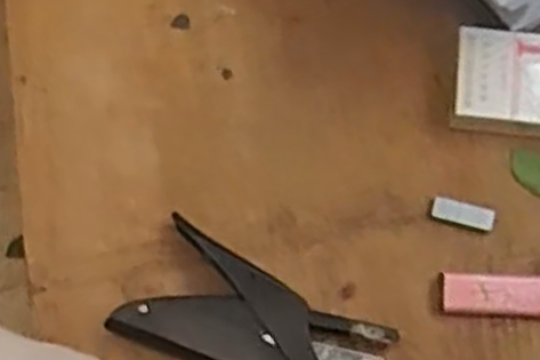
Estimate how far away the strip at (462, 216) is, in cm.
51.4
